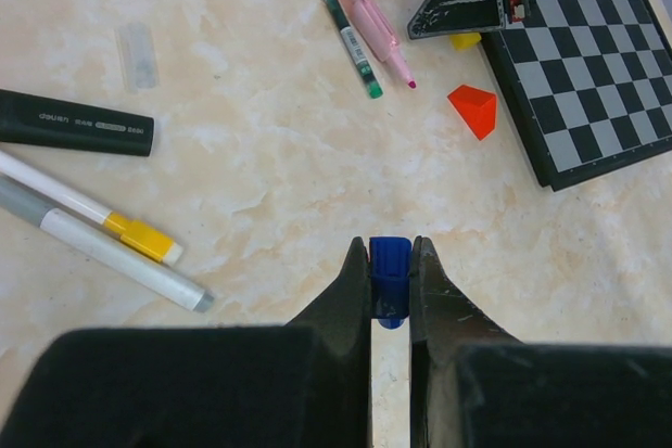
[request] Please tell me the depth of the blue pen cap as seen from the camera.
A) 26.6 cm
B) 13.1 cm
C) 53.9 cm
[reply] B) 13.1 cm
[request] How wide is the orange block from the gripper's point of view?
A) 6.0 cm
B) 3.4 cm
[reply] B) 3.4 cm
[request] Tell me: the white pen located at (3, 192) or the orange block, which is nearer the camera?
A) the white pen
B) the orange block
[reply] A) the white pen
[request] Using depth, how far is the white pen located at (3, 192) from the orange block located at (473, 101)?
A) 31.9 cm
B) 62.7 cm
C) 16.2 cm
[reply] A) 31.9 cm
